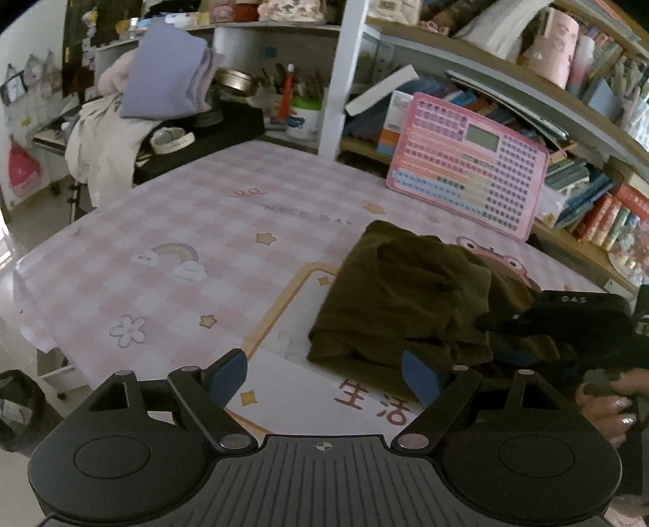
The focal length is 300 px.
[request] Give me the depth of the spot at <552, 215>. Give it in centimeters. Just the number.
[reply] 51.5
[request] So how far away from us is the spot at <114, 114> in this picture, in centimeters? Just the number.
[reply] 45.5
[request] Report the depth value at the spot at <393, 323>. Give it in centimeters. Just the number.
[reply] 24.1
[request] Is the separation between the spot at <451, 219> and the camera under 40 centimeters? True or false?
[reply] false
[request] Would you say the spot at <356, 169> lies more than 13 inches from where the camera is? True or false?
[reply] true
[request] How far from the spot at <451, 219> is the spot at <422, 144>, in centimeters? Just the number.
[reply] 15.5
